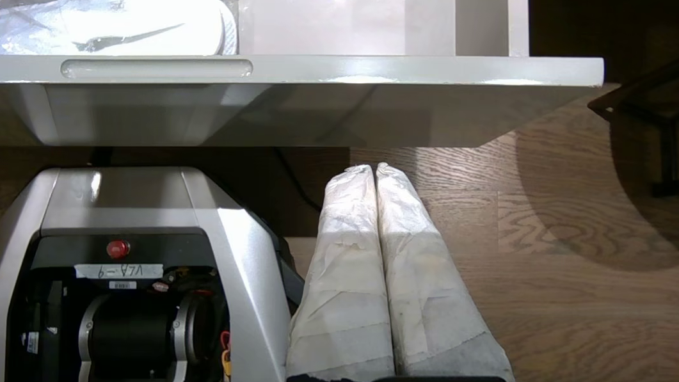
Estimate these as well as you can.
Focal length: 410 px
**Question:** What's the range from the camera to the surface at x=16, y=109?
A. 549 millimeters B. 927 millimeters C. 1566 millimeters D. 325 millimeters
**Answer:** D

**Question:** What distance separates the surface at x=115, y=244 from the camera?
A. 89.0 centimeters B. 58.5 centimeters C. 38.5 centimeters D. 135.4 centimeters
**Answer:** B

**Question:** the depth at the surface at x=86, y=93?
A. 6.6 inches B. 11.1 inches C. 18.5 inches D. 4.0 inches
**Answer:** B

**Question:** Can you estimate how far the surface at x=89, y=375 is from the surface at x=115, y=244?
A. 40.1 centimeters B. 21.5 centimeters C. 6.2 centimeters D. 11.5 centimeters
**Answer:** B

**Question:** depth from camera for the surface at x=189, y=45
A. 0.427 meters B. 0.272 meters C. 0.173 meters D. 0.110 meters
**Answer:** A

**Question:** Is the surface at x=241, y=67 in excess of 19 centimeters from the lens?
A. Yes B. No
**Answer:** A

